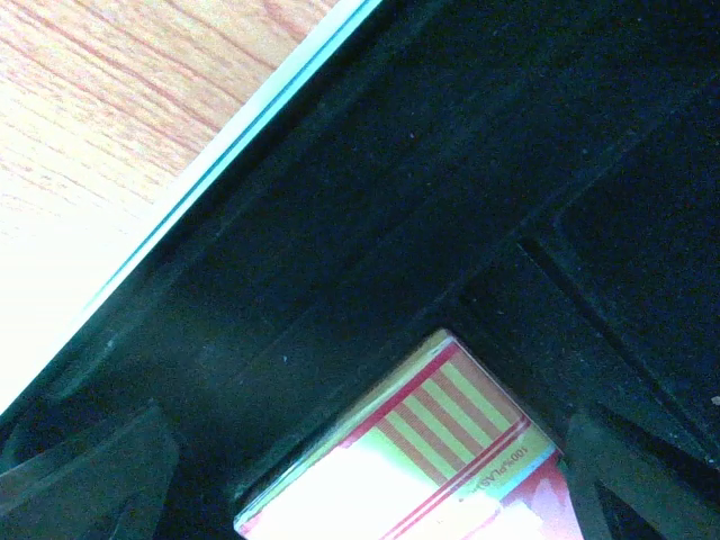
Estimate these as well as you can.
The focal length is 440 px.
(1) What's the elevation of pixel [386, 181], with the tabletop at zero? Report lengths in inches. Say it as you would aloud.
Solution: Zero inches.
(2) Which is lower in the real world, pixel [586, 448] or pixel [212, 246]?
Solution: Pixel [212, 246].
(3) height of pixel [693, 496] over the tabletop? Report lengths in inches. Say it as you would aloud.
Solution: Two inches.
